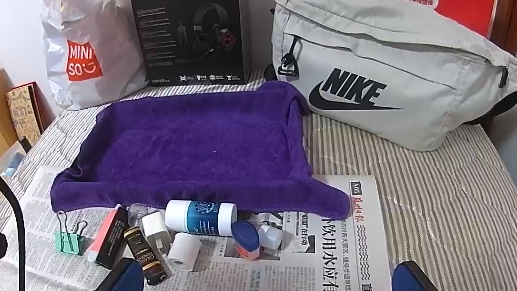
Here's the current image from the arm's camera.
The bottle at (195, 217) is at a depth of three hundred two millimetres.
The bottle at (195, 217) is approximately thirty-five millimetres in width.
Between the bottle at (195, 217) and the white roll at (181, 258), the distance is forty-seven millimetres.
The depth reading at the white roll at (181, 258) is two hundred seventy-five millimetres.
